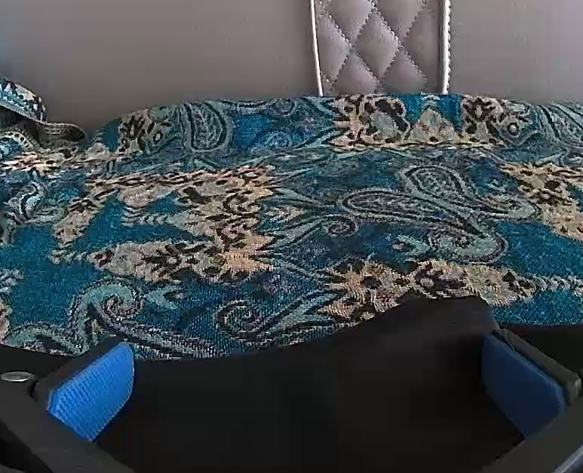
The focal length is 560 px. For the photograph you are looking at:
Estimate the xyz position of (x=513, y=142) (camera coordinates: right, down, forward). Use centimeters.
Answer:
(13.1, -5.4, 30.9)

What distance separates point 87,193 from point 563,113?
289 mm

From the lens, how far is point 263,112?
0.349 metres

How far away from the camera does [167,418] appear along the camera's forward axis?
13.5cm

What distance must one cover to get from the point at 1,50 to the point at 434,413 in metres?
0.438

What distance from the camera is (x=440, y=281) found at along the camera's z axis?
19.1cm

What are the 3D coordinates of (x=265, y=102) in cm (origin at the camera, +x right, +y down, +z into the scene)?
(-1.7, -8.6, 35.3)

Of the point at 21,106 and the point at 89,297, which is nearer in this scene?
the point at 89,297

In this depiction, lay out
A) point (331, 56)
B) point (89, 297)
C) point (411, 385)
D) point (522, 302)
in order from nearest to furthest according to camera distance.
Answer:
point (411, 385)
point (522, 302)
point (89, 297)
point (331, 56)

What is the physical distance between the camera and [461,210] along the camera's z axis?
0.228 m

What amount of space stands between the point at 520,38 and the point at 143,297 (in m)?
0.273

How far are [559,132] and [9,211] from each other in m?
0.322

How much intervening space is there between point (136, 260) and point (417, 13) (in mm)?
226

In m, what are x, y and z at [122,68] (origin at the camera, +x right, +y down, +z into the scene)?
(-0.123, -0.120, 0.381)

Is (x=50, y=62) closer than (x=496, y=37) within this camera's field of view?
No

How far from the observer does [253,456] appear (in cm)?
12.1

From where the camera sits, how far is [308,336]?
180 millimetres

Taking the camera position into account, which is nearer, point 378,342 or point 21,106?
point 378,342

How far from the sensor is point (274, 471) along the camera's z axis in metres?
0.117

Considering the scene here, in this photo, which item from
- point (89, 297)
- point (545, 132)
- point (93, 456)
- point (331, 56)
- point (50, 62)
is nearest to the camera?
point (93, 456)

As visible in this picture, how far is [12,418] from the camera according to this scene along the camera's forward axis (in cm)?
7.9

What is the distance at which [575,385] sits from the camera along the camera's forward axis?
0.092 metres

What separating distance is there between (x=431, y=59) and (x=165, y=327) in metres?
0.241
